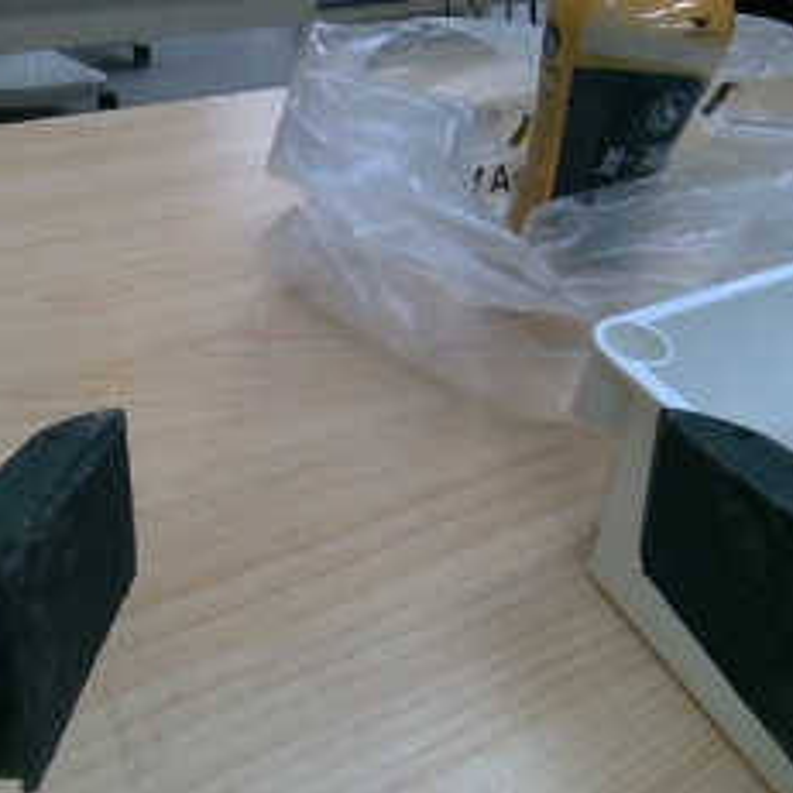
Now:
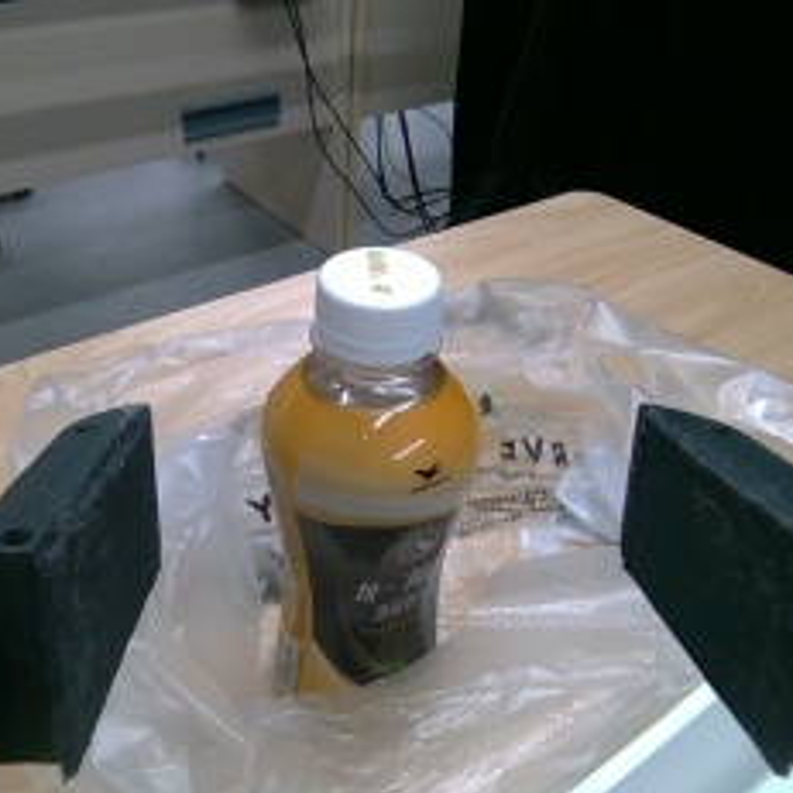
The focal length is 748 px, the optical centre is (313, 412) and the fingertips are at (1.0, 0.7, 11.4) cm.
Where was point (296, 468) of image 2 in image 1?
[585, 18]
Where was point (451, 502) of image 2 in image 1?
[708, 66]
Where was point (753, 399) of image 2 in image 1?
out of view
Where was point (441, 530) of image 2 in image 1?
[689, 99]
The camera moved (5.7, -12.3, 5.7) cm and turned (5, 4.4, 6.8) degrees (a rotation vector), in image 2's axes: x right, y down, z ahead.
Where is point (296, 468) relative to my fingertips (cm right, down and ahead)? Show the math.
Match in image 1: (585, 18)
Lens distortion: small
Corrected for the turn = (585, 18) rotated by (-5, -4.4, -6.8) degrees = (471, 81)
Disparity in y = 81 - 468 = -387 px
Pixels from centre = 81 - 412 = -331 px
Depth = (focal length * move down - pixels from centre * move ahead) / disparity = (748 * (-12.3) - (-331) * 5.7) / (-387) = (-9200.4 - (-1886.7)) / (-387) = -7313.7 / (-387) = 18.9 cm
Right of the camera = (x - centre x) * depth / focal length = (296 - 313) * 18.9 / 748 = -0.4 cm
Down from the camera = (y - centre y) * depth / focal length = (468 - 412) * 18.9 / 748 = 1.4 cm
From the fingertips = (right, down, depth) - fingertips = (-0.4, 1.4, 18.9) - (1.0, 0.7, 11.4) = (-1.4, 0.7, 7.5) cm
Is that point where the fingertips would close? no
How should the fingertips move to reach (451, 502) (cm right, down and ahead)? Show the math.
Match in image 1: (708, 66)
Lens distortion: small
Corrected for the turn = (708, 66) rotated by (-5, -4.4, -6.8) degrees = (588, 115)
Disparity in y = 115 - 502 = -387 px
Pixels from centre = 115 - 412 = -297 px
Depth = (focal length * move down - pixels from centre * move ahead) / disparity = (748 * (-12.3) - (-297) * 5.7) / (-387) = (-9200.4 - (-1692.9)) / (-387) = -7507.5 / (-387) = 19.4 cm
Right of the camera = (x - centre x) * depth / focal length = (451 - 313) * 19.4 / 748 = 3.6 cm
Down from the camera = (y - centre y) * depth / focal length = (502 - 412) * 19.4 / 748 = 2.3 cm
From the fingertips = (right, down, depth) - fingertips = (3.6, 2.3, 19.4) - (1.0, 0.7, 11.4) = (2.6, 1.6, 8.0) cm
Is that point where the fingertips would close? no
